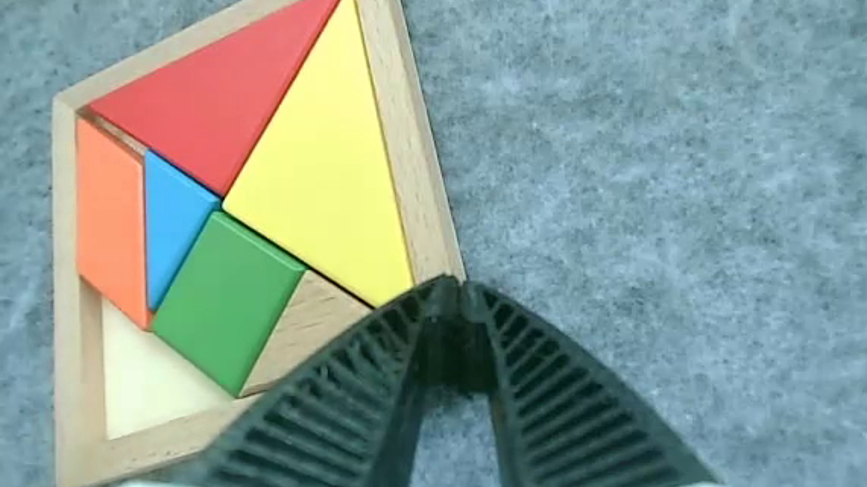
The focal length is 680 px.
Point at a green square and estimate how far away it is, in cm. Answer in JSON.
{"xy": [230, 293], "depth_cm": 17.0}
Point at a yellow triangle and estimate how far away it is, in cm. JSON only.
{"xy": [321, 182], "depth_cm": 17.0}
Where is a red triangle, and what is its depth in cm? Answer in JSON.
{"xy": [230, 91], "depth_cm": 18.9}
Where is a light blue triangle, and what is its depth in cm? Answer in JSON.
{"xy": [175, 219], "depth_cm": 18.3}
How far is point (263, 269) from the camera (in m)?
0.168
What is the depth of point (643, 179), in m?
0.153
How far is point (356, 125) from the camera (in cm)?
17.1
